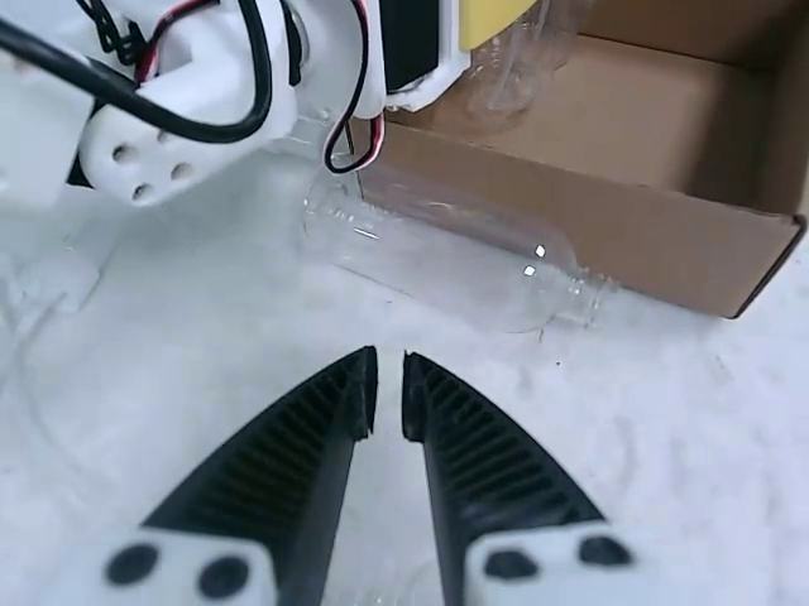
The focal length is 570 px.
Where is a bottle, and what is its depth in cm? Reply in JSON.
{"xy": [427, 240], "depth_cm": 23.4}
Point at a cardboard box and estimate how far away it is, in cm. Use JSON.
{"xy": [661, 152], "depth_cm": 25.6}
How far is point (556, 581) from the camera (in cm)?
7.2
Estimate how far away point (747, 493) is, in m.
0.173
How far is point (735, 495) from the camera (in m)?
0.172
